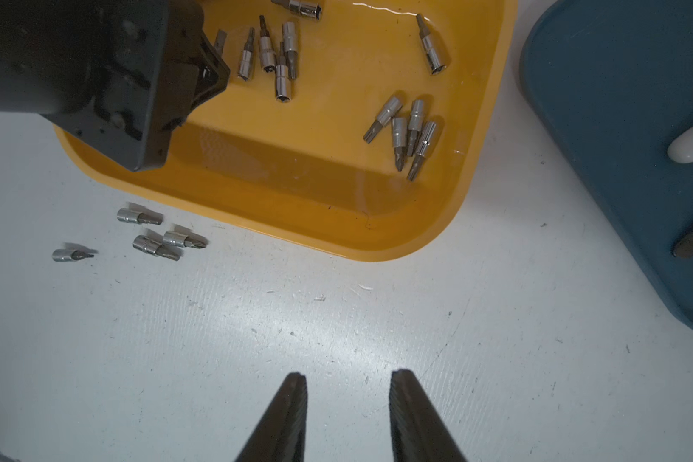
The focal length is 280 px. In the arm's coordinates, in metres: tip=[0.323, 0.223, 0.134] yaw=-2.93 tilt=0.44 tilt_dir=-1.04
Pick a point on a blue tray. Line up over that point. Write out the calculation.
Blue tray: at (620, 57)
Spot straight below the gripper: (350, 278)
Error right in the image ≈ 0.170 m
Error up in the image ≈ 0.142 m
Image right, in the arm's axes = (cos(yaw), sin(yaw)) = (cos(-2.93), sin(-2.93)) = (-0.978, -0.210)
Image up, in the arm's axes = (-sin(yaw), cos(yaw)) = (0.210, -0.978)
Move = error right * image right + error up * image up = 0.170 * (-0.978, -0.210) + 0.142 * (0.210, -0.978) = (-0.136, -0.175) m
Goal = tip + move = (0.323, 0.223) + (-0.136, -0.175) = (0.187, 0.048) m
Length of the move = sqrt((-0.136)^2 + (-0.175)^2) = 0.222 m
Already lined up (within 0.02 m)? 0.222 >= 0.02, so no
